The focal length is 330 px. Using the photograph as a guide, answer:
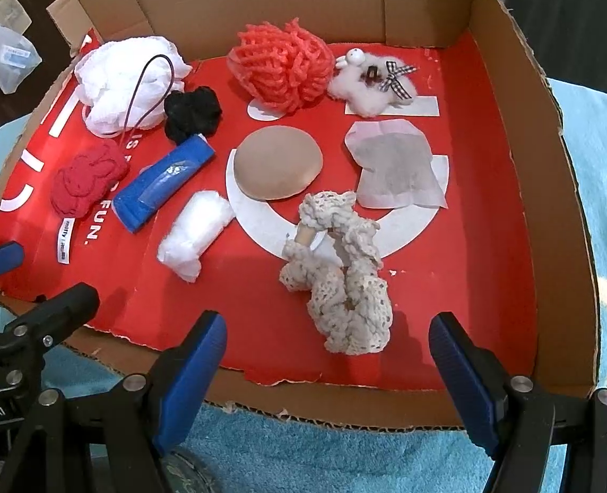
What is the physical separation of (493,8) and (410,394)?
8.66 inches

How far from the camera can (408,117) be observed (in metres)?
0.198

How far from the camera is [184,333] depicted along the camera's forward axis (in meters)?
0.165

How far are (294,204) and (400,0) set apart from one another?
0.577 feet

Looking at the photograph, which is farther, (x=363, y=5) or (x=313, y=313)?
(x=363, y=5)

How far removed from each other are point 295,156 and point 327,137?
0.030 metres

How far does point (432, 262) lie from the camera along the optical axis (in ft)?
0.515

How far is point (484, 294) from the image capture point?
0.142 m

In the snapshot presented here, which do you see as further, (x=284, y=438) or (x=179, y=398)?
(x=284, y=438)

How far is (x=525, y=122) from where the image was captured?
121 mm

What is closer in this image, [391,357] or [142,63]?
[391,357]

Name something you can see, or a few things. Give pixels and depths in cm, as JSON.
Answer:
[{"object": "open cardboard box", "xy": [530, 115], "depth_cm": 11.4}]

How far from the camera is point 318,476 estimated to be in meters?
0.130

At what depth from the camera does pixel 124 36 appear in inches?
9.49

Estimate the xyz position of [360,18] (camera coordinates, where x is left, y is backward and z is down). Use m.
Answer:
(-0.042, -0.210, -0.179)

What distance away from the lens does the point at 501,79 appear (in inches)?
5.68

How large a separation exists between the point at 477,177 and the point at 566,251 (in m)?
0.087

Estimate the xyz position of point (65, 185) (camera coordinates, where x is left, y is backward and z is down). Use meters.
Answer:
(0.179, -0.194, -0.042)
